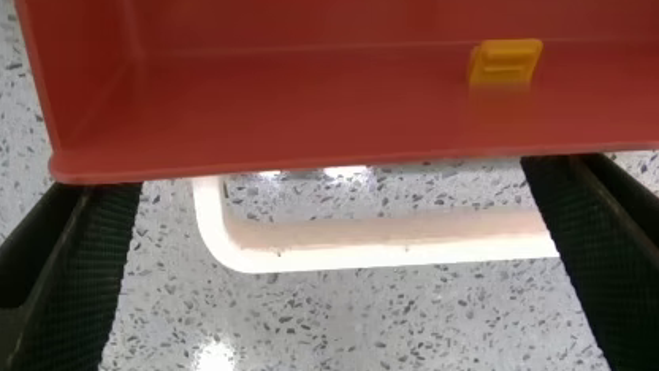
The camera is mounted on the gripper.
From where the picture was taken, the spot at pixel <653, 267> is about 81 mm away.
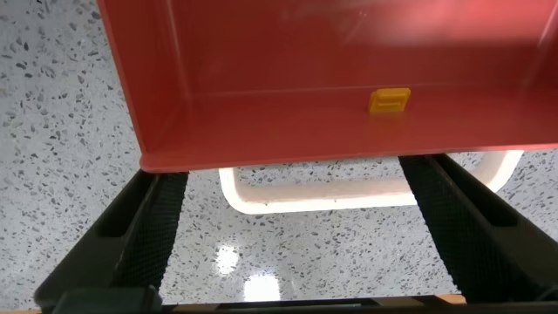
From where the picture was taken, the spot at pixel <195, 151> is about 97 mm away.
